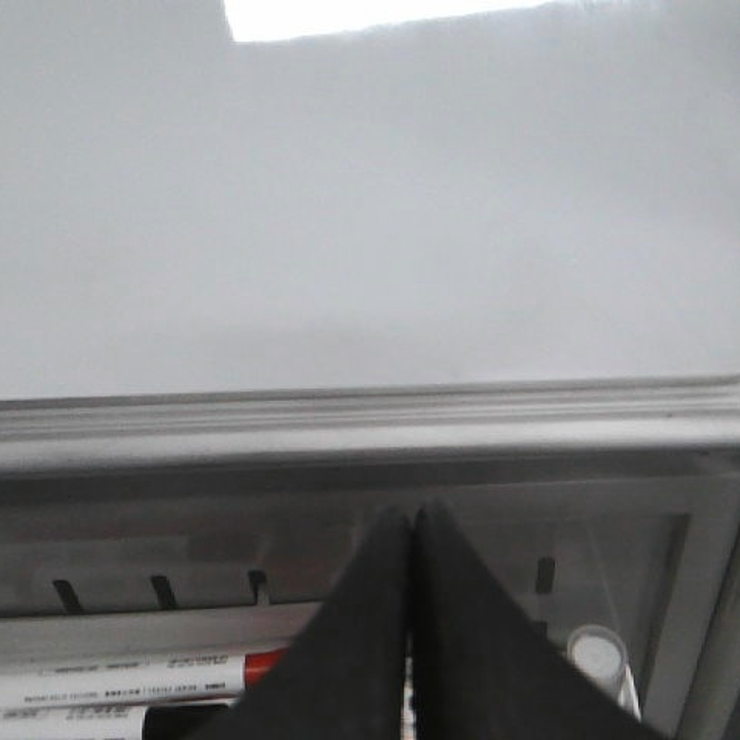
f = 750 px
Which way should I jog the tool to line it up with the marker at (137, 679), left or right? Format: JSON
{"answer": "left"}
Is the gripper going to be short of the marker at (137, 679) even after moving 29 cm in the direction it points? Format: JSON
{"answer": false}
